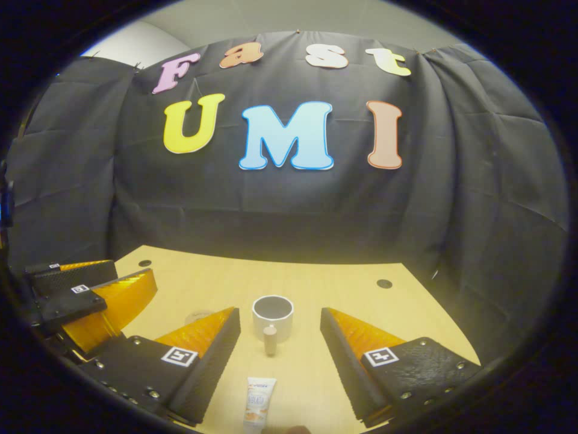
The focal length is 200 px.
<question>Tell me if the table at (x=330, y=284) is beyond 0.9 metres from the camera. (yes/no)</question>
<answer>no</answer>
<question>Tell me if the surface at (x=380, y=340) is beyond 0.19 metres from the camera. (yes/no)</question>
<answer>no</answer>
<question>Tell me if the surface at (x=405, y=123) is beyond 0.9 metres from the camera. (yes/no)</question>
<answer>no</answer>
<question>Tell me if the surface at (x=229, y=88) is beyond 1.3 metres from the camera. (yes/no)</question>
<answer>no</answer>
